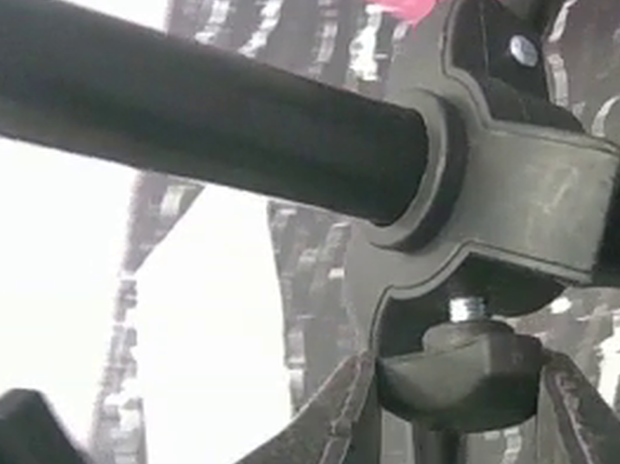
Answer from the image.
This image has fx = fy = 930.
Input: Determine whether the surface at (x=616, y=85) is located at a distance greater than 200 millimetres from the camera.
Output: Yes
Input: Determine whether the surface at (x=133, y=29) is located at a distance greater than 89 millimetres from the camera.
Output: Yes
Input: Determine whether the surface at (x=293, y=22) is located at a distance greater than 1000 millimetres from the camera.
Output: No
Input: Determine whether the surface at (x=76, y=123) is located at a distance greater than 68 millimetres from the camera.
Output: Yes
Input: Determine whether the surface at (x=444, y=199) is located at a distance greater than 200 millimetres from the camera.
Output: No
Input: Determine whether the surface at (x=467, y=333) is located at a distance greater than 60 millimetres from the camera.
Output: Yes
